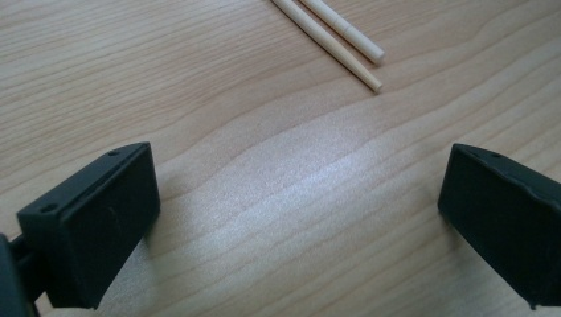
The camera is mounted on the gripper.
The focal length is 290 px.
Question: Find out if pixel x=365, y=201 is farther than 0.24 m from the camera
Answer: no

Question: How far apart are pixel x=388, y=188 and pixel x=344, y=105 in real space, point to point?
Answer: 0.036 m

Question: How far apart, point to point, are pixel x=426, y=208 and pixel x=486, y=186?
Answer: 0.029 m

Question: Looking at this photo, is pixel x=344, y=105 or pixel x=127, y=250 farther from where the picture was taken?
Answer: pixel x=344, y=105

Question: From this vantage point, how far off is pixel x=388, y=188?
Answer: 0.100 m

Question: Please report the distance between the lens and pixel x=129, y=110.
Answer: 0.110 m

Question: How much is the distance from pixel x=365, y=201 to pixel x=129, y=110?
Answer: 0.094 m

